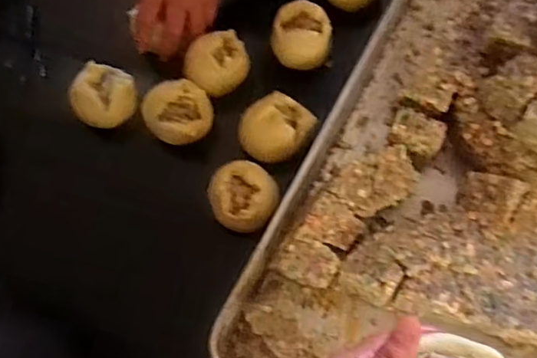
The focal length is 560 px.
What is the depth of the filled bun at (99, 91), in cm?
67.6
